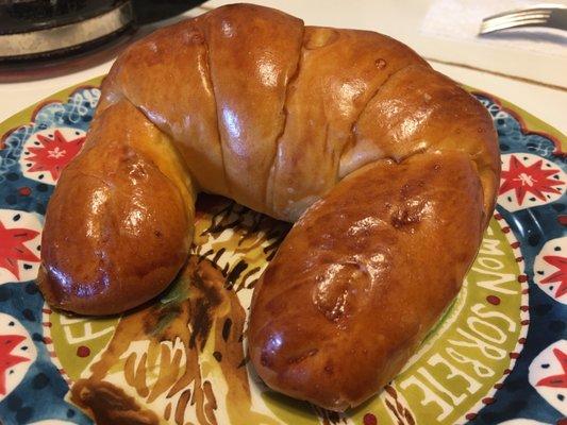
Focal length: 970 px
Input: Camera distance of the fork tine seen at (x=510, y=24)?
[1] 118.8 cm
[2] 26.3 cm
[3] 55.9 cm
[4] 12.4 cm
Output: 3
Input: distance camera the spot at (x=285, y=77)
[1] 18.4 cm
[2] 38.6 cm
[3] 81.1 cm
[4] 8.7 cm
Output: 2
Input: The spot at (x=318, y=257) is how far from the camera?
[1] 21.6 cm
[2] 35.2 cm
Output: 2
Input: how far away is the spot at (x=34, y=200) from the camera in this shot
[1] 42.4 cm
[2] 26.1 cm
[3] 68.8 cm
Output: 1
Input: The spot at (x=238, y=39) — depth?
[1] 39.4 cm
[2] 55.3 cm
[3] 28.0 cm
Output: 1
